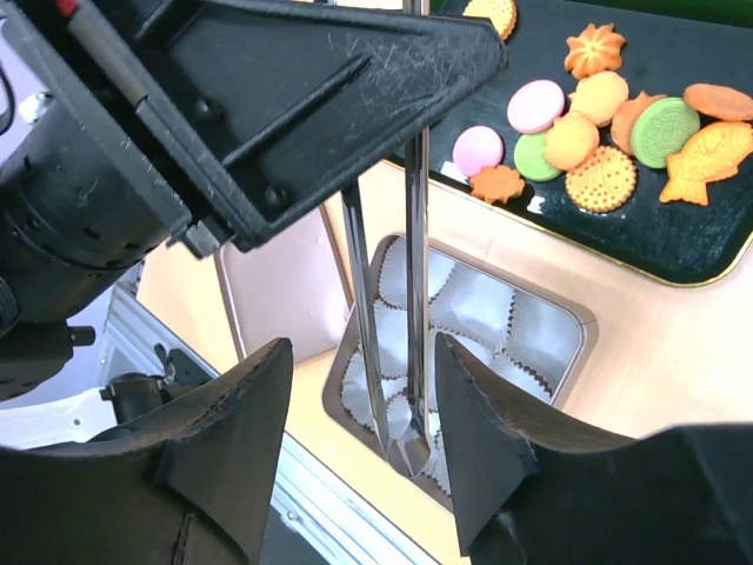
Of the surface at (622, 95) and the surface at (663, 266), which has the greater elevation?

It's the surface at (622, 95).

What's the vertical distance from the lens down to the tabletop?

The camera is at 0.383 meters.

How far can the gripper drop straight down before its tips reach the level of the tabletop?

I'd estimate 0.263 meters.

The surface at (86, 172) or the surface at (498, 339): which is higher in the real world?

It's the surface at (86, 172).

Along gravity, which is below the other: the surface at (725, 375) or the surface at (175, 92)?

It's the surface at (725, 375).

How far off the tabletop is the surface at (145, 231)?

It's 0.295 meters up.

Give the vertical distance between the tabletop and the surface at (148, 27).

Its height is 0.319 meters.

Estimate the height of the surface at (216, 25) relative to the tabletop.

Its height is 0.306 meters.

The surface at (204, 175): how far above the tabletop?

It's 0.306 meters up.

